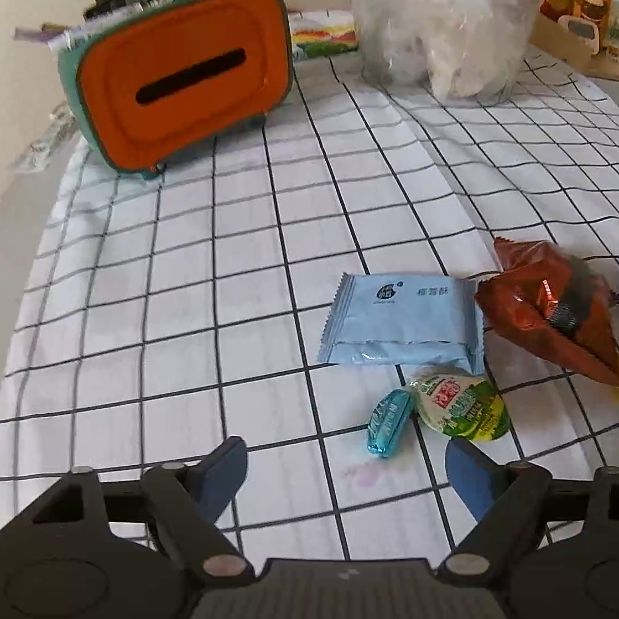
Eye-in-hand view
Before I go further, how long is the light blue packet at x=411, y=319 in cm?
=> 8.4 cm
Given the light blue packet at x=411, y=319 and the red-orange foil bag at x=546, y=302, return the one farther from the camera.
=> the light blue packet
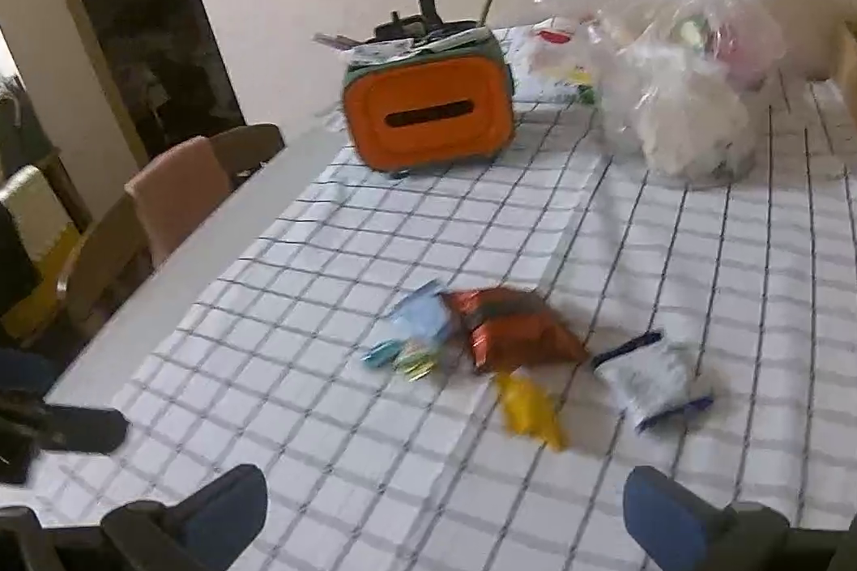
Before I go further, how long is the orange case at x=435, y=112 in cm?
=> 18.5 cm
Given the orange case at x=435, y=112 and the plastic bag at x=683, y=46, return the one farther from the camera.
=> the orange case
